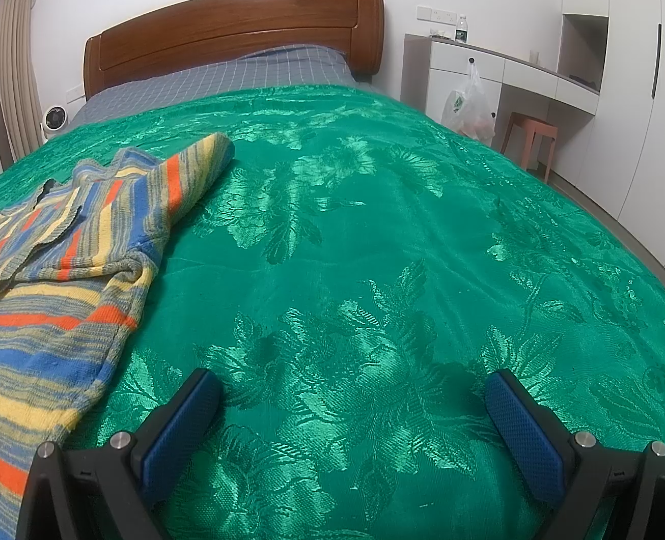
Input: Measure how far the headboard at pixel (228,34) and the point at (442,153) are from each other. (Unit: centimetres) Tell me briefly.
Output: I get 167.3 cm.
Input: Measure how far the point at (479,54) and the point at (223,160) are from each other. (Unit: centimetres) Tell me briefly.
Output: I get 151.8 cm.
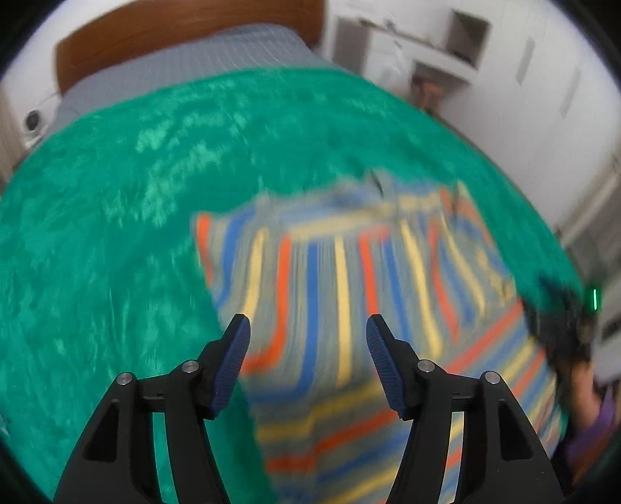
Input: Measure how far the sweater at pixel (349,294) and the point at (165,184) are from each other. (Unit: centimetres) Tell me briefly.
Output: I get 27.5 cm.
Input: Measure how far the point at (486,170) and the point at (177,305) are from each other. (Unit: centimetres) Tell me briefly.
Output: I get 57.2 cm.
